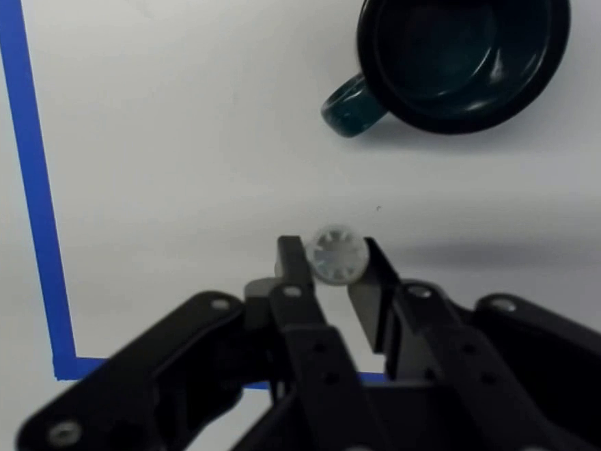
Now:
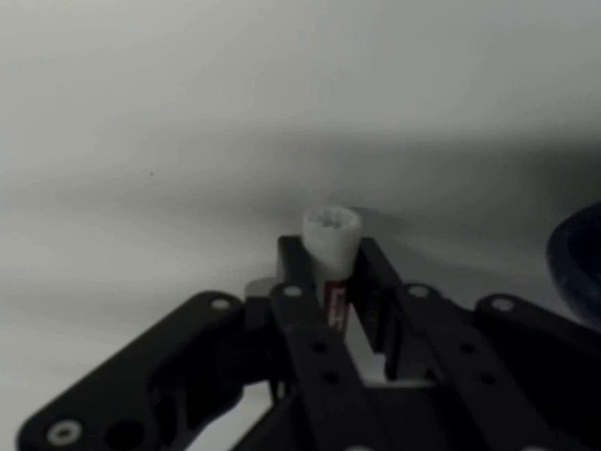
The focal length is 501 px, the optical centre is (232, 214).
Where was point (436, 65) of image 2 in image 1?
[268, 27]
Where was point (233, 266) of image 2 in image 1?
[195, 136]
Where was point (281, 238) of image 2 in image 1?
on the gripper
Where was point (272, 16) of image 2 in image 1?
[195, 16]
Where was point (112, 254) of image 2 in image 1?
[139, 136]
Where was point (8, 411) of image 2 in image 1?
[97, 230]
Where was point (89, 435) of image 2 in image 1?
on the gripper
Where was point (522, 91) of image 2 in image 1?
[308, 34]
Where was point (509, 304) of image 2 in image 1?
on the gripper
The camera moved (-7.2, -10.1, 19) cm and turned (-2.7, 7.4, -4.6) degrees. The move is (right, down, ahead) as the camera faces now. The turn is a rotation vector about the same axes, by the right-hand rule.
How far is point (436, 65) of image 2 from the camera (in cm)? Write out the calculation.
Match in image 1: (268, 27)
Lens distortion: small
Corrected for the turn = (268, 27) rotated by (2.7, -7.4, 4.6) degrees = (219, 1)
Shift in x = 219 − 436 = -217 px
Pixels from centre = 219 − 232 = -13 px
Depth = (focal length × move right − pixels from centre × move ahead) / shift = (501 × (-7.2) − (-13) × 19) / (-217) = (-3607.2 − (-247)) / (-217) = -3360.2 / (-217) = 15.5 cm
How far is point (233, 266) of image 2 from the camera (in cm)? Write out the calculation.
Match in image 1: (195, 136)
Lens distortion: small
Corrected for the turn = (195, 136) rotated by (2.7, -7.4, 4.6) degrees = (136, 105)
Shift in y = 105 − 266 = -161 px
Pixels from centre = 105 − 214 = -109 px
Depth = (focal length × move down − pixels from centre × move ahead) / shift = (501 × (-10.1) − (-109) × 19) / (-161) = (-5060.1 − (-2071)) / (-161) = -2989.1 / (-161) = 18.6 cm
